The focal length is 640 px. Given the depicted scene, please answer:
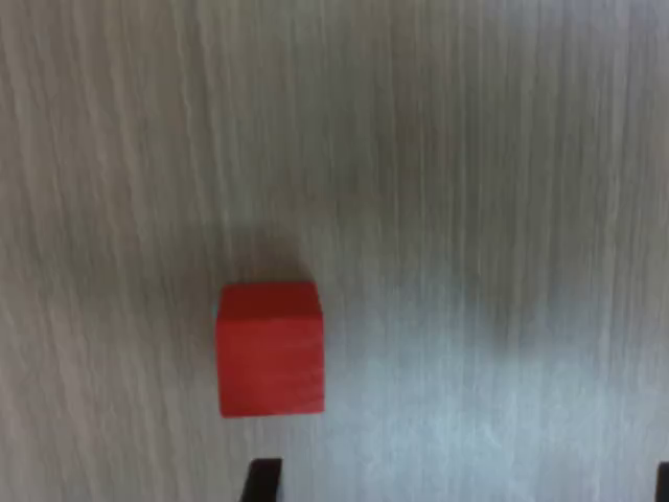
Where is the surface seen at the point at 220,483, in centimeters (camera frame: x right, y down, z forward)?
(-3.2, 6.6, 18.4)

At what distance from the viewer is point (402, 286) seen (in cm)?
17.3

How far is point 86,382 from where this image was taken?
6.74 inches

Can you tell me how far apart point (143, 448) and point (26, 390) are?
0.034 m

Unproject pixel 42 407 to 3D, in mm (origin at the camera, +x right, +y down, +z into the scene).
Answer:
(-77, 41, 172)

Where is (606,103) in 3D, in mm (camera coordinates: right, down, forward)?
(70, -38, 166)

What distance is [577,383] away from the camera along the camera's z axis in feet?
0.612

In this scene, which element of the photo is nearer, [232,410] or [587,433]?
[232,410]

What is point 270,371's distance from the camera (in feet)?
0.485

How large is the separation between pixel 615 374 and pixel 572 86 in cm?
8.4

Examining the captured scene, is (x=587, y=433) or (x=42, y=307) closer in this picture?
(x=42, y=307)

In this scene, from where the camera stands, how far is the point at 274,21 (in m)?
0.152

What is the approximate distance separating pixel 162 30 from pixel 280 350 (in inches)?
3.12

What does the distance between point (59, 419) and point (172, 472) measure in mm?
34

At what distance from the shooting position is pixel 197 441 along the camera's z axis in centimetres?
17.9

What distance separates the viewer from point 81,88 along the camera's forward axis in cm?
15.1

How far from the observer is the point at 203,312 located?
0.169 m

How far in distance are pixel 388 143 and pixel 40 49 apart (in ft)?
0.277

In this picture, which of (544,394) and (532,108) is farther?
(544,394)

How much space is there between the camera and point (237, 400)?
5.85 inches

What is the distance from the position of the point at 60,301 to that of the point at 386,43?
0.343ft
